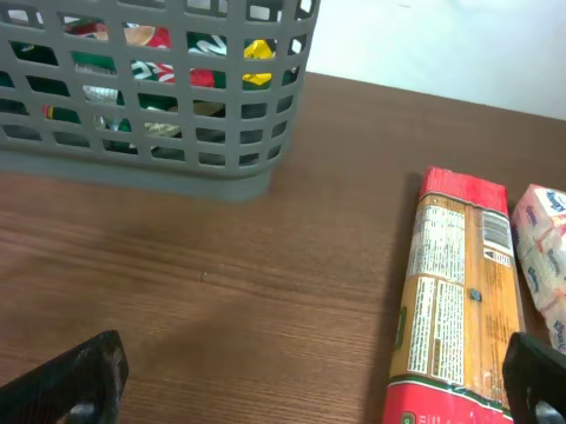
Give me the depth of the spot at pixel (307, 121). It's roughly 47.0 cm from the lens.
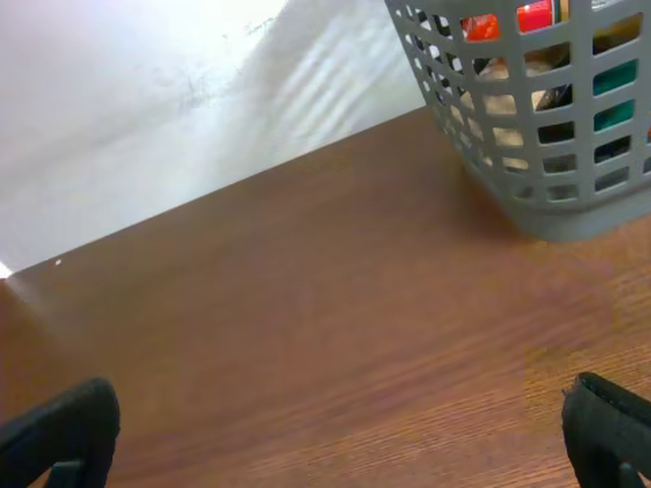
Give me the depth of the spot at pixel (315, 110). It's roughly 58.5 cm from the lens.
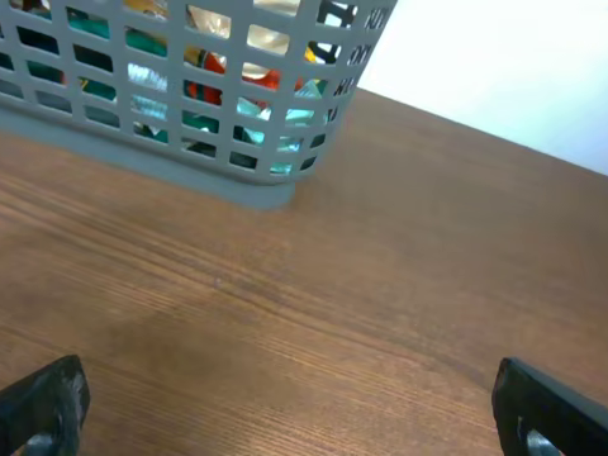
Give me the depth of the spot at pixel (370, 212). It's roughly 38.6 cm from the lens.
